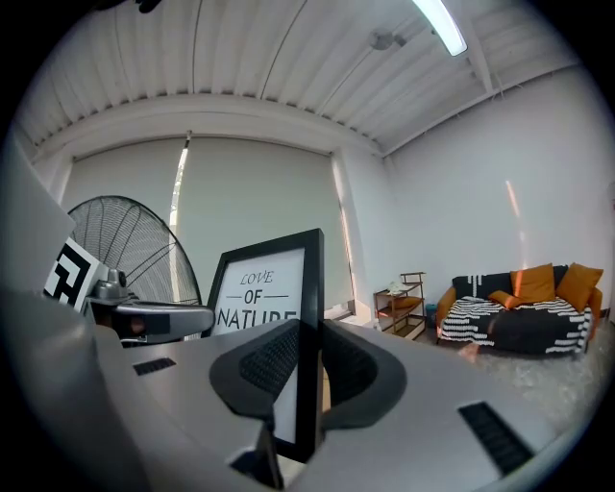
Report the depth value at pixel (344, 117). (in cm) 168.6 cm
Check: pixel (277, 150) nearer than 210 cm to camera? yep
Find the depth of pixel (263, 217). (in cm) 143.8 cm
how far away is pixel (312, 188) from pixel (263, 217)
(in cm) 75.5 cm
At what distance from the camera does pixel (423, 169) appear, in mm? 1809 mm
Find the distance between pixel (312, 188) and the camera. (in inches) 70.0 in
